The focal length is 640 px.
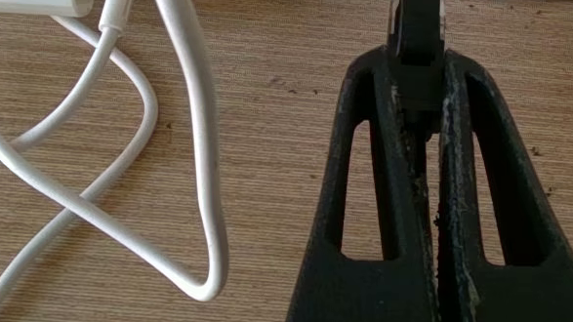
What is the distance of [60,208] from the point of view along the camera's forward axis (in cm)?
14.9

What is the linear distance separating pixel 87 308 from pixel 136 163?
0.033m

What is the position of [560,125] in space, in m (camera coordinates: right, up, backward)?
(0.066, 0.008, -0.147)

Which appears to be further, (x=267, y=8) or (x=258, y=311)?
(x=267, y=8)

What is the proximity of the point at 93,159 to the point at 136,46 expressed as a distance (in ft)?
0.101

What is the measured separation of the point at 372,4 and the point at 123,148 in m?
0.071

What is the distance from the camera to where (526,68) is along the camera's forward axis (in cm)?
15.3

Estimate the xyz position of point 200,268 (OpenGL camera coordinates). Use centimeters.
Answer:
(-1.8, -2.3, -14.2)

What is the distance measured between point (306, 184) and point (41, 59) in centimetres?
7.3

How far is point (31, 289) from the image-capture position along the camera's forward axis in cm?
14.3

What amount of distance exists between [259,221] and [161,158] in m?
0.027

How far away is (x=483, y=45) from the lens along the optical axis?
15.6cm

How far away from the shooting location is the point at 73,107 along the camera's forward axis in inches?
5.43

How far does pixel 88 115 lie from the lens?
6.14 inches

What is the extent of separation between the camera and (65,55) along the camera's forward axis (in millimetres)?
161

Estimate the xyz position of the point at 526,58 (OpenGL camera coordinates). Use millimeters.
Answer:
(61, 26, -154)

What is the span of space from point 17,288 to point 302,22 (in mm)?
88

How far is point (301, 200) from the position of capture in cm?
14.6

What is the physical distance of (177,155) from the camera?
5.94 inches
